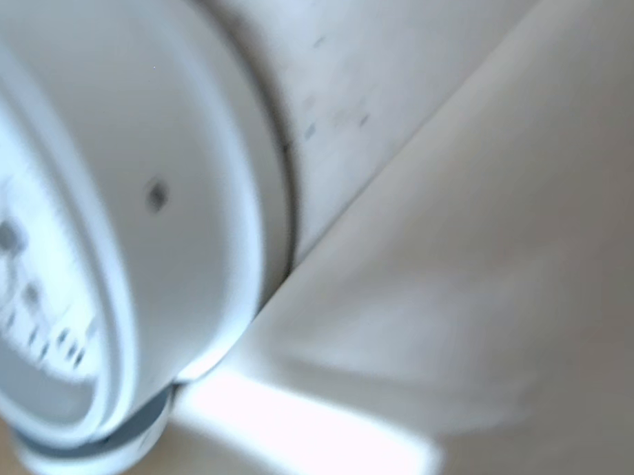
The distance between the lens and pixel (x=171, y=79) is 92 mm.
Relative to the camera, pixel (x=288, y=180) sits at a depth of 111 mm.
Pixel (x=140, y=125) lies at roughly 87 mm from the camera.
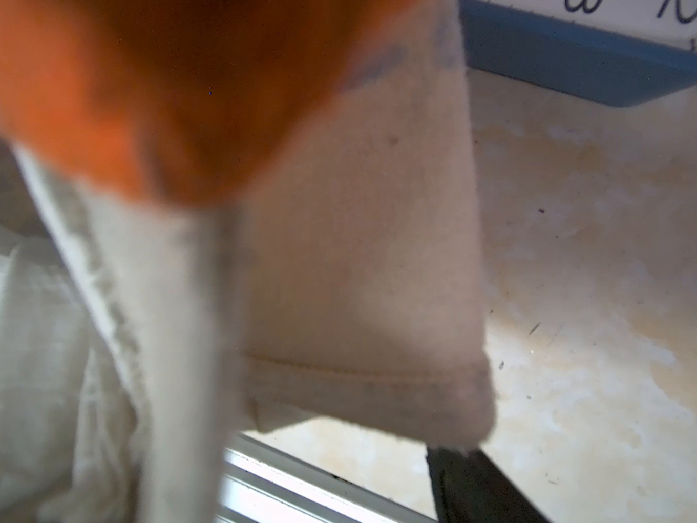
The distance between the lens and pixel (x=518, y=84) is 154 mm.
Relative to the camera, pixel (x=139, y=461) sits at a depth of 71 mm.
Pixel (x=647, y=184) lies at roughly 158 mm from the camera.
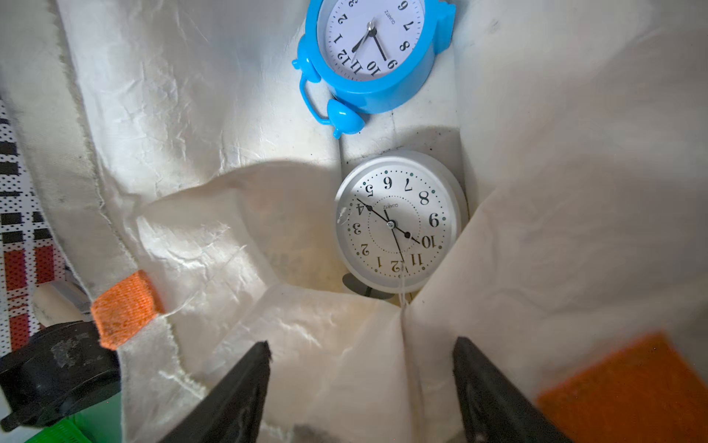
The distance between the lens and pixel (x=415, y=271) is 194 mm.
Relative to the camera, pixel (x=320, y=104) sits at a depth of 247 mm.
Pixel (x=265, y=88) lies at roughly 262 mm from the camera.
